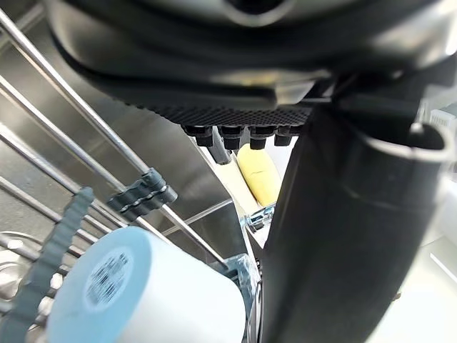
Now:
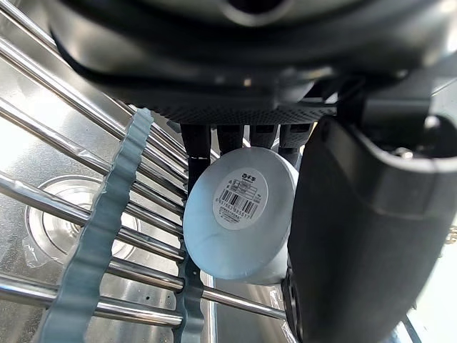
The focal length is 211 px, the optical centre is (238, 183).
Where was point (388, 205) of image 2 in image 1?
on the gripper
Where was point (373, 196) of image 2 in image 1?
on the gripper
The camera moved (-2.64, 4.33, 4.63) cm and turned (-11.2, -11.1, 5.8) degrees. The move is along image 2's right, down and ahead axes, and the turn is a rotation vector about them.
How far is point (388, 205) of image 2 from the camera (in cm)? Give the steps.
Match in image 1: it moves with the camera, so can't triangulate
Depth by eye ≈ 4.0 cm
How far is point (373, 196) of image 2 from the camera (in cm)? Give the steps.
Match in image 1: it moves with the camera, so can't triangulate
Depth by eye ≈ 4.1 cm
